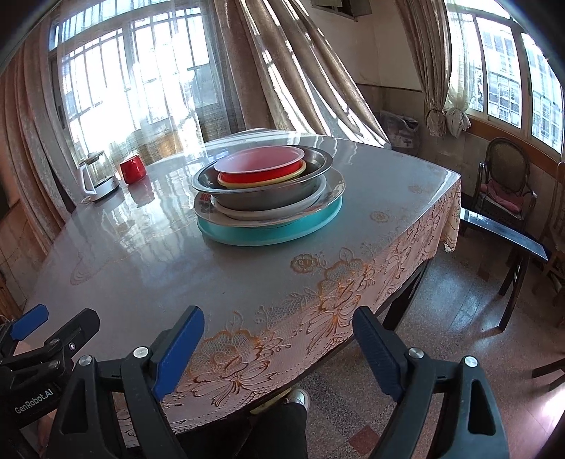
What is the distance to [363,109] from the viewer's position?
1.211m

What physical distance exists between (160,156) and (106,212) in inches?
30.07

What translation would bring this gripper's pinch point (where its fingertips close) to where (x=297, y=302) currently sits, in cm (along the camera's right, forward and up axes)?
(1.5, 4.8, -1.0)

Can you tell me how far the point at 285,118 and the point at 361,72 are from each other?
1464mm

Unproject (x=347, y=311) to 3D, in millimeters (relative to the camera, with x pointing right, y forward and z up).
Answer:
(80, 233, -75)

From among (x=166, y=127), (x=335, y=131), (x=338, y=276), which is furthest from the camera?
(x=335, y=131)

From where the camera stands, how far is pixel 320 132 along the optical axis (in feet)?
3.557

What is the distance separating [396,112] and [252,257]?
2.431 metres

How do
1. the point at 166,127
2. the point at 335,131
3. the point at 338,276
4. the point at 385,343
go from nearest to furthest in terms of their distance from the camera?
the point at 385,343, the point at 338,276, the point at 166,127, the point at 335,131

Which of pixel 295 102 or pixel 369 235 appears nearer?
pixel 369 235

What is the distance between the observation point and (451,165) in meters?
1.427

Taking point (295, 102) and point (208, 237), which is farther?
point (295, 102)

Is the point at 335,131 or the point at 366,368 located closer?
the point at 366,368

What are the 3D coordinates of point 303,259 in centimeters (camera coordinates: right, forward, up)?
(2.6, 21.5, -1.3)

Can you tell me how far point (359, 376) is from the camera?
779mm

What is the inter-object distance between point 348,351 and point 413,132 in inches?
76.86

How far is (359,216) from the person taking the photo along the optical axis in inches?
10.29

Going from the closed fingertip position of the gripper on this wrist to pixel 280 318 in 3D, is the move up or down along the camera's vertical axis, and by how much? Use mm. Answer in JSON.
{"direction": "down", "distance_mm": 21}

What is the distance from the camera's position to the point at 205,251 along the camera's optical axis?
24.9 centimetres

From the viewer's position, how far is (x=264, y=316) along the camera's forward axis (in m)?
0.171

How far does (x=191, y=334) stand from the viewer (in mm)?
93

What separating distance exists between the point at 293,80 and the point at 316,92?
0.213 m

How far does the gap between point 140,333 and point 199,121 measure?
4.121 ft

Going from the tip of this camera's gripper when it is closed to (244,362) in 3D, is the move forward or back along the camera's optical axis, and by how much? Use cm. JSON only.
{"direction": "forward", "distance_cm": 3.4}

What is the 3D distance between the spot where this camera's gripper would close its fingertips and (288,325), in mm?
51

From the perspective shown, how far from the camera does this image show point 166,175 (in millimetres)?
570

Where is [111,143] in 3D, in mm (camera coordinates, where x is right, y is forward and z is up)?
(-906, 821, 562)
